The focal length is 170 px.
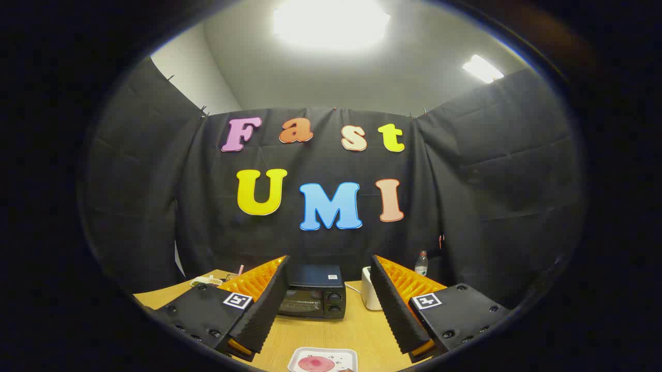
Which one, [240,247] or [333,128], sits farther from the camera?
[333,128]

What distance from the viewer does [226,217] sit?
0.857 m

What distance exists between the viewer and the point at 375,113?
1187mm

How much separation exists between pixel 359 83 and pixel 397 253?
2.449 meters

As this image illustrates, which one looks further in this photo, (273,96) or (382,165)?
(273,96)

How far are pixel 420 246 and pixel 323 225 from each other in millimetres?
638

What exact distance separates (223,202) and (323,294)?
0.846m

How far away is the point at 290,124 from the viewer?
3.503 feet

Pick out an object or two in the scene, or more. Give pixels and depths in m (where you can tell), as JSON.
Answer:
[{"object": "shut toaster oven", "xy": [313, 298], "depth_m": 0.406}, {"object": "food tray", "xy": [323, 360]}]

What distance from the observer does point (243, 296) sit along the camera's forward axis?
0.065 m

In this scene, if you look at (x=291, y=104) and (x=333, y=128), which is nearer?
(x=333, y=128)

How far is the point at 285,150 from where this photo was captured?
3.330 feet

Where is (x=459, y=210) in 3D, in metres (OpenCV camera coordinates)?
(0.701, 0.112, 0.774)

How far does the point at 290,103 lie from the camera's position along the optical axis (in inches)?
92.24

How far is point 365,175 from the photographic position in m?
1.042

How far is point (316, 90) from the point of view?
2.096 m

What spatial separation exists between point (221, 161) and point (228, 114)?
1.666 ft

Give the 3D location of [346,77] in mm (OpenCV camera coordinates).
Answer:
(152, -1873, 1856)
